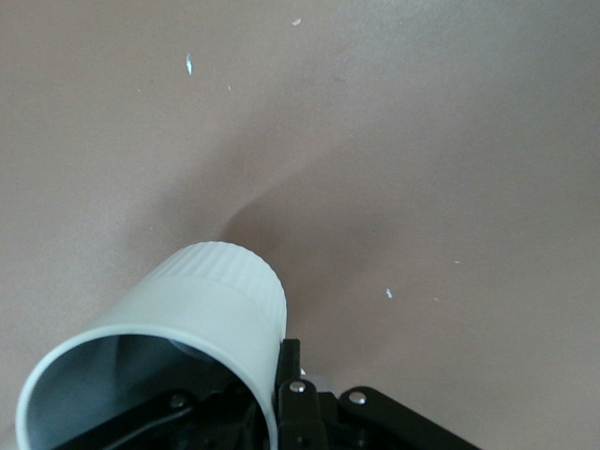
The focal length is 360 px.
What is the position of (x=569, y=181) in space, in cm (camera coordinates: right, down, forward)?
(15.3, -2.6, 20.6)

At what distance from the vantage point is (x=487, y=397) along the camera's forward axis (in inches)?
9.38

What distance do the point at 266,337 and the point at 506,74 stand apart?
18.6cm

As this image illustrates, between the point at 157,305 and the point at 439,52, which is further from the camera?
the point at 439,52

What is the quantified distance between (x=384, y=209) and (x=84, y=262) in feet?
0.623

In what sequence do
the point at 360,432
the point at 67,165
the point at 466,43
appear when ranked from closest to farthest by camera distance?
the point at 360,432 → the point at 466,43 → the point at 67,165

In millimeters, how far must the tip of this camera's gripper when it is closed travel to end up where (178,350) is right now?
67

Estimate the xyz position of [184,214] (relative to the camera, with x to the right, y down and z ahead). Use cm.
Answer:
(-7.2, -0.7, 22.1)

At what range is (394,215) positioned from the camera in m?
0.216

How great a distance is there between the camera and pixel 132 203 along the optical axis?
0.715ft

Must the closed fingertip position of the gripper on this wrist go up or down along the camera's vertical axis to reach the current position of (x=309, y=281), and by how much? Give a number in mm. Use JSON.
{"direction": "up", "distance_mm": 25}

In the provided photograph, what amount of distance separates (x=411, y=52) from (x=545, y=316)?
0.179m

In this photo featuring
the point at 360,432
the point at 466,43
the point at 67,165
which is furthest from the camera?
the point at 67,165

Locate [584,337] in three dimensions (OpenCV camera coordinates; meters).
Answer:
(0.176, 0.069, 0.225)

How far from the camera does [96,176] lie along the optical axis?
215mm

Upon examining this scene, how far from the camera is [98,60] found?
0.206 m

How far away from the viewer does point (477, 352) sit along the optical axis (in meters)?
0.232

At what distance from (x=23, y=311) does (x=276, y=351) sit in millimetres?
200

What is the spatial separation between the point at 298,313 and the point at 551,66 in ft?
0.658

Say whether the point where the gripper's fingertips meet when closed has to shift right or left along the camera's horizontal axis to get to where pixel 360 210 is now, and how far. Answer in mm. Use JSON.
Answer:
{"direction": "right", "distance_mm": 45}

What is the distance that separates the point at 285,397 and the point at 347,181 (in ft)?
0.437

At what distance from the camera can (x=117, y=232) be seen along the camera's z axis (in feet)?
0.730

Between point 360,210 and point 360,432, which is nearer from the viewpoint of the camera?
point 360,432

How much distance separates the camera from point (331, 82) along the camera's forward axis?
20.2 centimetres

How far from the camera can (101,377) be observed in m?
0.153

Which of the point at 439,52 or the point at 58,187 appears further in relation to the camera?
the point at 58,187

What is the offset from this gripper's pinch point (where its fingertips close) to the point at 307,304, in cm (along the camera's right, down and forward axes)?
(1.4, -1.0, 6.7)
